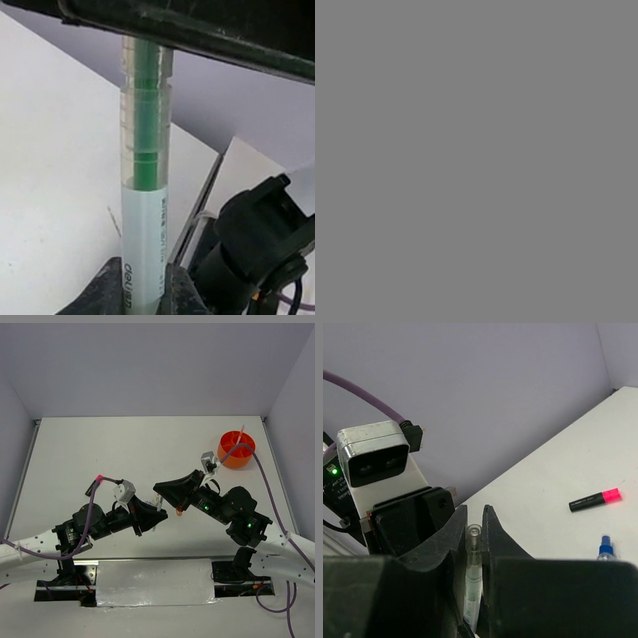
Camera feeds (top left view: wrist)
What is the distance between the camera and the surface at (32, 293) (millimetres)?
430 millimetres
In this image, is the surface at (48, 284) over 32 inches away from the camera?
No
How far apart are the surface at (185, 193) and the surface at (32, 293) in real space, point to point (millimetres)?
254 millimetres
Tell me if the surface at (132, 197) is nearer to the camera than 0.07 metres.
No
